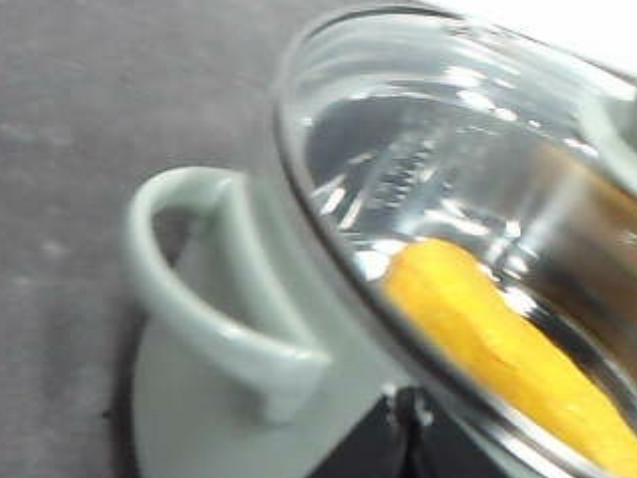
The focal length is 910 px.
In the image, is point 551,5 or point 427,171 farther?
point 551,5

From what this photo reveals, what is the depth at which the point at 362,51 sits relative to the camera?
1.091 ft

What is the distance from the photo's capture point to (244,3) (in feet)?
2.17

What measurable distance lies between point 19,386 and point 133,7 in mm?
326

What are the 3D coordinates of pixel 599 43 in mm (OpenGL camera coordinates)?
(291, 204, -923)

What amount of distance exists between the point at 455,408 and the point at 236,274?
7.1 centimetres

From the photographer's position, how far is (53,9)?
54.5 centimetres

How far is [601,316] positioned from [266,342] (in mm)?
226

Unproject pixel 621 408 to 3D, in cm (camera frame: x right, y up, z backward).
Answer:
(13.0, -7.3, -38.3)

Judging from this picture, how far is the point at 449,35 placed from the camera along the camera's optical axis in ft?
1.18

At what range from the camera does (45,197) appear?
0.41 meters

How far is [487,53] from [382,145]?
0.06 m

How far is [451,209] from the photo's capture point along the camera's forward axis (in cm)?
39.3

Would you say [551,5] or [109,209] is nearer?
[109,209]

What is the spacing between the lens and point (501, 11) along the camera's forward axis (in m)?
0.88

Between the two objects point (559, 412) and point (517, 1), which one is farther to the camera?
point (517, 1)

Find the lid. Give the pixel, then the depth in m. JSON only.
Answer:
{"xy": [593, 274], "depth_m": 0.389}

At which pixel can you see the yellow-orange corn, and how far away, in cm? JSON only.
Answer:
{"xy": [513, 356], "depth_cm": 31.7}

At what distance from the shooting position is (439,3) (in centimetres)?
85.5
